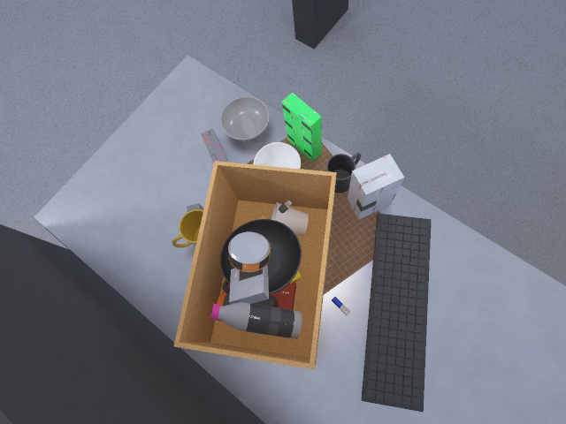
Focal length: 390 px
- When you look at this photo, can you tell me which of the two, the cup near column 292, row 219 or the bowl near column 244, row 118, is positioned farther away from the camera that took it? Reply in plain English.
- The bowl.
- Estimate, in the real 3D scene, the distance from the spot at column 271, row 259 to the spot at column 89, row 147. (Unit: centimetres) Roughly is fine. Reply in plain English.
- ~166 centimeters
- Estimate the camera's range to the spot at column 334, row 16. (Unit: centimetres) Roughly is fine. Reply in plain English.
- 215 centimeters.
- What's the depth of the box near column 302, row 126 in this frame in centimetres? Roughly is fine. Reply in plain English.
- Somewhere near 92 centimeters.
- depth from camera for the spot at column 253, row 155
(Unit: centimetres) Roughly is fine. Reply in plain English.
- Estimated at 108 centimeters.
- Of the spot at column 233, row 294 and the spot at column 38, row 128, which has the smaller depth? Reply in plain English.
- It looks like the spot at column 233, row 294 is nearer.
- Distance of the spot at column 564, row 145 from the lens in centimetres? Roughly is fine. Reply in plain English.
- Approximately 187 centimeters.
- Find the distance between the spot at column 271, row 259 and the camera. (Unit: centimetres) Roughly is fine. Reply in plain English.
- I'd say 89 centimeters.
